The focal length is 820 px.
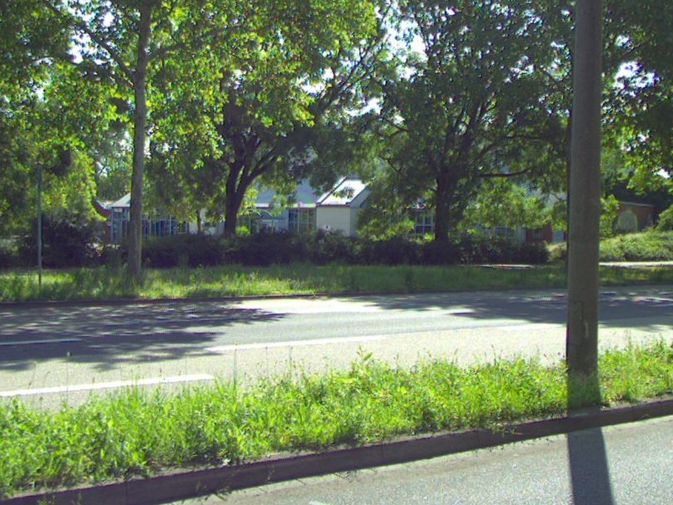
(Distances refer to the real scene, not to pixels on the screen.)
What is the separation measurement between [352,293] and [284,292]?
2.33 metres

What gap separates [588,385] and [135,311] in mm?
10001

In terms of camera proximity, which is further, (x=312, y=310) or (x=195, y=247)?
(x=195, y=247)

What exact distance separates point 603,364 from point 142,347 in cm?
556

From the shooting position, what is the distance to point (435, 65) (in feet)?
115

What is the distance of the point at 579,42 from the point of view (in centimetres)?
849

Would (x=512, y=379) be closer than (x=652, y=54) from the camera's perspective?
Yes

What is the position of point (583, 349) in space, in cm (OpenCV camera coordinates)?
(235, 91, 853)

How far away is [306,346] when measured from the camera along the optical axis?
11451mm

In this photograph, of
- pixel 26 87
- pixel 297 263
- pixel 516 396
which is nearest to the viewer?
pixel 516 396

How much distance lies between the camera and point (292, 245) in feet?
112

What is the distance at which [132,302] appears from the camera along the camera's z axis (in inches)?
709

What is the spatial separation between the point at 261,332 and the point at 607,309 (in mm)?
9592

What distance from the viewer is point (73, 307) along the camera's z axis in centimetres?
1648

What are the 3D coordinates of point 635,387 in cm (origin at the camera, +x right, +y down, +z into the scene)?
(275, 122, 835)

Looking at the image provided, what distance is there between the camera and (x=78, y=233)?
28.0 metres

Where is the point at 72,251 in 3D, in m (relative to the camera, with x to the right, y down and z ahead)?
(-9.46, -0.04, 28.13)

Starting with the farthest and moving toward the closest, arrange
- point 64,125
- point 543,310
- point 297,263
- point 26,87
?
point 297,263 > point 64,125 > point 26,87 > point 543,310

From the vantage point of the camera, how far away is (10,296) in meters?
16.3

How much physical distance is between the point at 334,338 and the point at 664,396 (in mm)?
5208

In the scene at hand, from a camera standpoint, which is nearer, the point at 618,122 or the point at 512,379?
the point at 512,379

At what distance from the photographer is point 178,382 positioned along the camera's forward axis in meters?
8.32

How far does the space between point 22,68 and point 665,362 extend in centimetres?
1886
